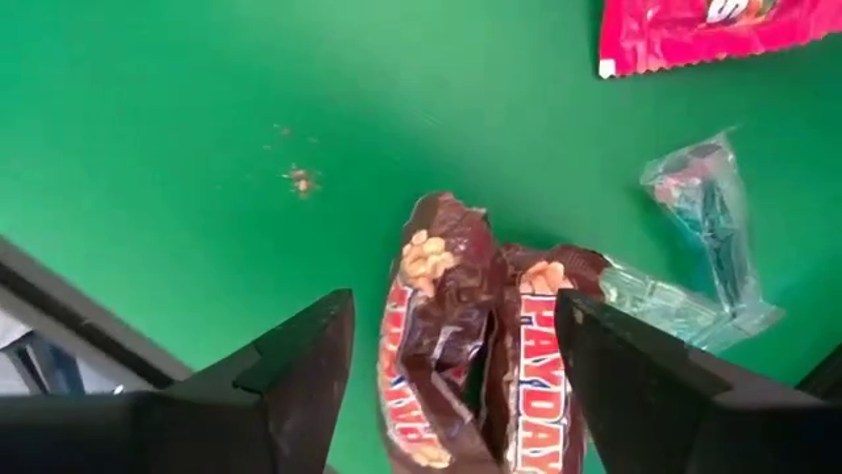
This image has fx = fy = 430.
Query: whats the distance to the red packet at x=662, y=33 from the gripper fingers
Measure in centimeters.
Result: approx. 10.5 centimetres
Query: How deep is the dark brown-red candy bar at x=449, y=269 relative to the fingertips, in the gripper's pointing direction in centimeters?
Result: approx. 0.7 centimetres
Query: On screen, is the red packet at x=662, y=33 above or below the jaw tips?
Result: above
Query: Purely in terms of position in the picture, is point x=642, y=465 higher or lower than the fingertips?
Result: lower
